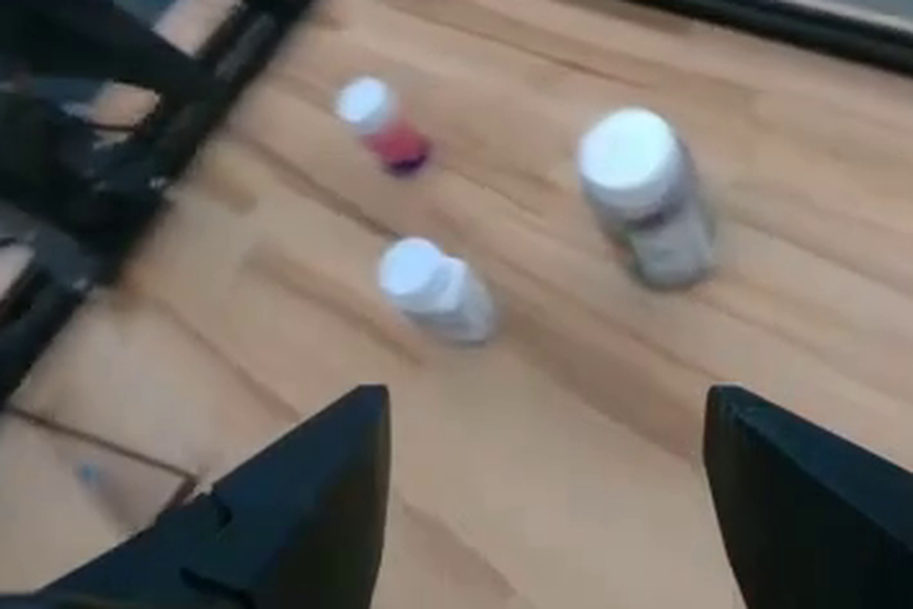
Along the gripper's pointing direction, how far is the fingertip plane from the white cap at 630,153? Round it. About 33 centimeters, forward only.
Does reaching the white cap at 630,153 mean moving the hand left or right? Right, judging by the image.
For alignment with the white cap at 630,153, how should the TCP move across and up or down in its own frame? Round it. Go 7 centimeters right and 4 centimeters down.
